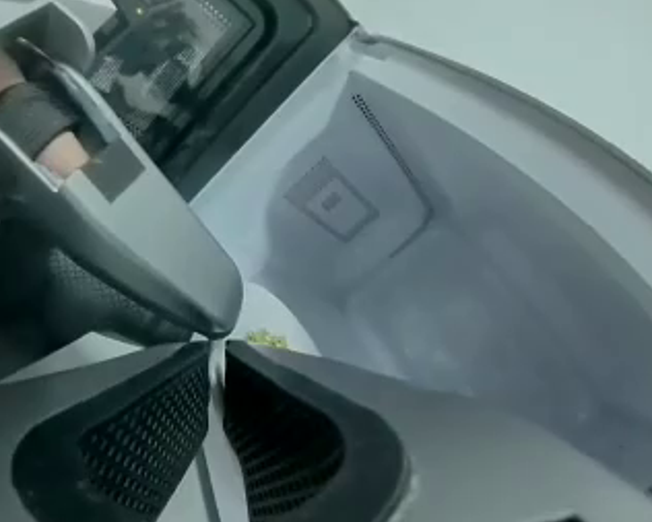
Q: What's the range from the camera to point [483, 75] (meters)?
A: about 0.140 meters
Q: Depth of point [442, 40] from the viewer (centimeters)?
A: about 116.4 centimeters
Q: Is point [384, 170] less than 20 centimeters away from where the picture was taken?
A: no
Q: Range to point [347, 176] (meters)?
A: about 0.311 meters
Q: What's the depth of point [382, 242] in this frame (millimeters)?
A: about 409 millimeters
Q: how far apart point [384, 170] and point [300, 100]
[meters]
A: about 0.128 meters
